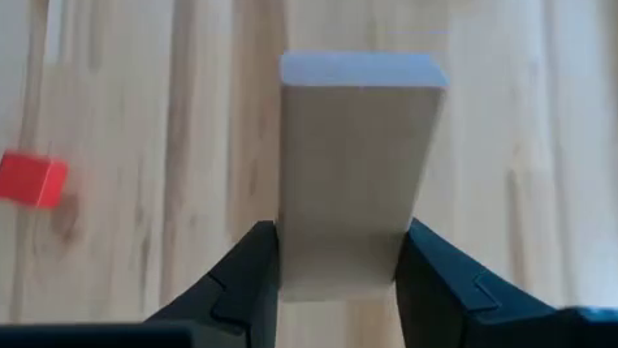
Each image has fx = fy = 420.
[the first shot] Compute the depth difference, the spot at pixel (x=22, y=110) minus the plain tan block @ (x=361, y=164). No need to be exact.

20cm

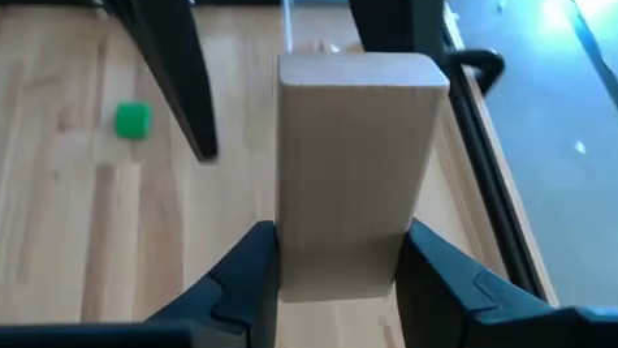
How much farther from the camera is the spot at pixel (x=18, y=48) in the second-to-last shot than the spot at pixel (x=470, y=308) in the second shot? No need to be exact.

22cm

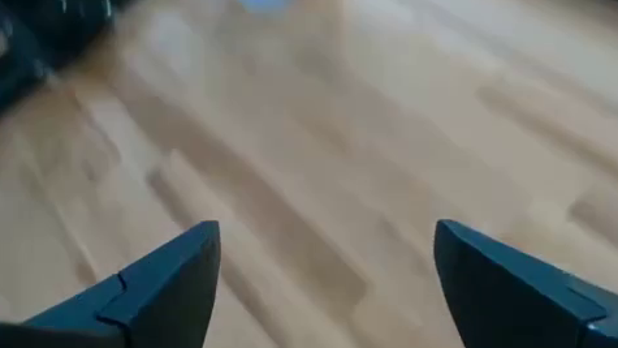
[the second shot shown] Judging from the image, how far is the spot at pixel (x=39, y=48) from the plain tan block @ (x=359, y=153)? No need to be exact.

53cm

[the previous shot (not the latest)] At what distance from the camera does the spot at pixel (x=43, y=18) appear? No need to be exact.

49cm

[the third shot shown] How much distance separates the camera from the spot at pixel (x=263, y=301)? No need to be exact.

34cm

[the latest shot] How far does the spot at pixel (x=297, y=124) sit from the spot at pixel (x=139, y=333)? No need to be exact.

35cm

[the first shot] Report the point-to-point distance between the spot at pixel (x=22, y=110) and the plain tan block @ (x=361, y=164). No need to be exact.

30cm

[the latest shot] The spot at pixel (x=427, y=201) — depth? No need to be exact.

35cm

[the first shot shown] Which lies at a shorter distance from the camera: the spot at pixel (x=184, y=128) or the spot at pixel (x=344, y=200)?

the spot at pixel (x=344, y=200)

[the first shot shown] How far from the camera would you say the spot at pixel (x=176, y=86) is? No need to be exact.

31cm

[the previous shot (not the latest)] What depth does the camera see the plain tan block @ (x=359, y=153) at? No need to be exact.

8cm

